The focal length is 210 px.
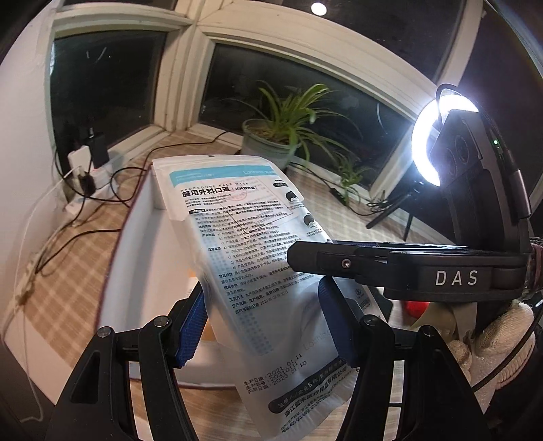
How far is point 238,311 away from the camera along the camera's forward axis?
104 mm

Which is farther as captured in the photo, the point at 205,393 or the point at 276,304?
the point at 205,393

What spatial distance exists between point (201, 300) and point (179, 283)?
0.705ft

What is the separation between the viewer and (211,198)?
0.15 metres

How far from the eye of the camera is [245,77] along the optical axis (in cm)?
50.0

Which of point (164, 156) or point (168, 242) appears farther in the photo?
point (164, 156)

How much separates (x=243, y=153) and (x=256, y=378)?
1.617ft

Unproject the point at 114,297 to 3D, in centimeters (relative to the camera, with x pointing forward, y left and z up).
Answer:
(17.4, 16.8, -7.9)

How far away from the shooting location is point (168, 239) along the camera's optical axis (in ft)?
1.07

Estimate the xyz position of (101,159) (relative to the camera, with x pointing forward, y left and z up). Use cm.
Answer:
(30.3, 32.8, 13.1)

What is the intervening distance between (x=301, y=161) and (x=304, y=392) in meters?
0.63

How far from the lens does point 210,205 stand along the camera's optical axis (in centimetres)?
14.1

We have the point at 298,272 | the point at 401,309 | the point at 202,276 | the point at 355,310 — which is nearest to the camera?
the point at 355,310

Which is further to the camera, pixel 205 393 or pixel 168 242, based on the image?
pixel 168 242

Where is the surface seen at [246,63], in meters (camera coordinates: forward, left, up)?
(0.468, 0.060, 0.468)

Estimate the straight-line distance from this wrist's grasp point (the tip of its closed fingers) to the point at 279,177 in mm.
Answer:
99

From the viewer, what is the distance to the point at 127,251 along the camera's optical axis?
8.83 inches

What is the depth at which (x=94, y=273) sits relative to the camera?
9.23 inches

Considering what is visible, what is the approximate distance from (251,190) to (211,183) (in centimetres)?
3.2

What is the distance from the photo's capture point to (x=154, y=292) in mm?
258

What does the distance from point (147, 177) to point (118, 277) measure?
16.1 centimetres

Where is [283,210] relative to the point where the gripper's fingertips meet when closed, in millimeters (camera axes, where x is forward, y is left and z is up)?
(32, -13, 46)

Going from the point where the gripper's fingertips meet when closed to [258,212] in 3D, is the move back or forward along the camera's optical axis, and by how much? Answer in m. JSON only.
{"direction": "forward", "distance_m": 0.022}

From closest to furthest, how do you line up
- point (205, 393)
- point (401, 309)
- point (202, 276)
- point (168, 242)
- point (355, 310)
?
1. point (355, 310)
2. point (202, 276)
3. point (205, 393)
4. point (168, 242)
5. point (401, 309)

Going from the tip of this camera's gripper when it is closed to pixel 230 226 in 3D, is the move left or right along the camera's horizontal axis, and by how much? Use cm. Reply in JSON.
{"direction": "left", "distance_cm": 2.4}

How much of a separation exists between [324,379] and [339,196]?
1.822 feet

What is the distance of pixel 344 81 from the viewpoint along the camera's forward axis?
1.456 ft
